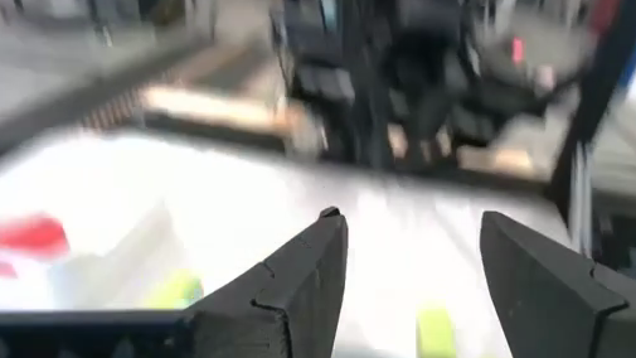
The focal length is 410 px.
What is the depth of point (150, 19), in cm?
392.8
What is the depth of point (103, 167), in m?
0.51
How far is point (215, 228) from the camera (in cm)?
49.5
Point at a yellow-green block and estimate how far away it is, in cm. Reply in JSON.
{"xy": [435, 327], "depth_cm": 40.0}
